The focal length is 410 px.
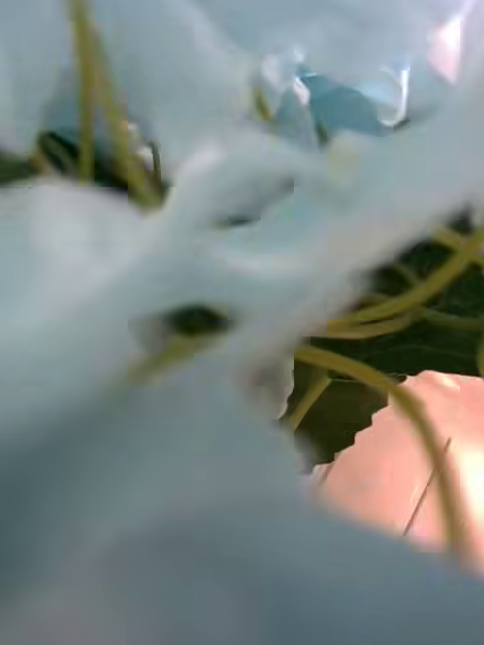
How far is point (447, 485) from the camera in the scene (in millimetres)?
211

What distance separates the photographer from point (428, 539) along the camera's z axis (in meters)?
0.202

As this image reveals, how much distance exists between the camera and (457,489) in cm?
21.1

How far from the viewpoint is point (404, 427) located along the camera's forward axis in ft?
0.727

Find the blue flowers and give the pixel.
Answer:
(348, 102)

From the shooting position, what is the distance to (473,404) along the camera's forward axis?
8.85 inches

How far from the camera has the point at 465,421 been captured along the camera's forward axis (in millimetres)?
224

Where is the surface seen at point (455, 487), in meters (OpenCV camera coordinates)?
(0.111, 0.086, 0.211)

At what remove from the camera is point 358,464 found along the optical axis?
0.701 feet

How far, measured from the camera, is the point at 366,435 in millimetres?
219
